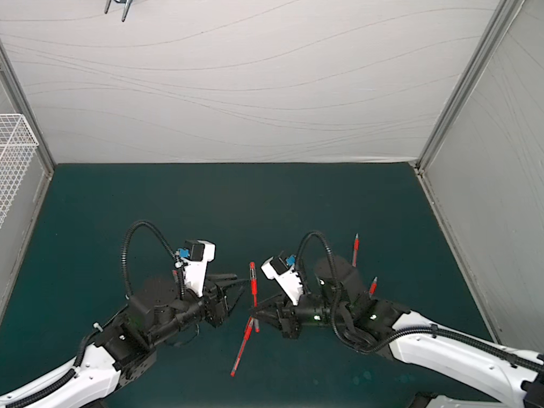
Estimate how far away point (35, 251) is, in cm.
106.3
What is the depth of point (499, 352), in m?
0.49
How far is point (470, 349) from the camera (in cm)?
51.3
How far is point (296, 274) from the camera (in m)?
0.71
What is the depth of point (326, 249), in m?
0.60
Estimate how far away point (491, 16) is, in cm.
92.6
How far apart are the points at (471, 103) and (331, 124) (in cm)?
36.5
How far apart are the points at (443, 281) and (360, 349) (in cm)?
51.5
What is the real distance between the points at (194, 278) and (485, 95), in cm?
89.8
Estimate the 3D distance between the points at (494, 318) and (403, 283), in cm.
23.9
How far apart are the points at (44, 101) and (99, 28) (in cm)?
28.2
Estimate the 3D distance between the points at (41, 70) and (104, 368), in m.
0.79
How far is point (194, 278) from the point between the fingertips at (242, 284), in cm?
11.7
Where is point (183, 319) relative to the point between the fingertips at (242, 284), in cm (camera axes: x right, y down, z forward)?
-10.3, 3.8, -9.4
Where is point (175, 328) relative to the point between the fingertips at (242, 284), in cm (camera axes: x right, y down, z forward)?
-11.5, 5.3, -9.9
